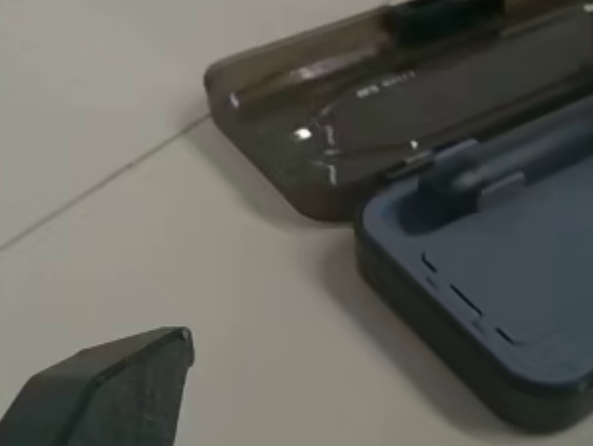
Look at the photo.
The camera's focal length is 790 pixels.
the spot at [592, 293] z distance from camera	17.9 cm
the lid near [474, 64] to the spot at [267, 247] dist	11.1 cm
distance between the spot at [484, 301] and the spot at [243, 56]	13.6 cm
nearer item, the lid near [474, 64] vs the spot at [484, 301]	the spot at [484, 301]
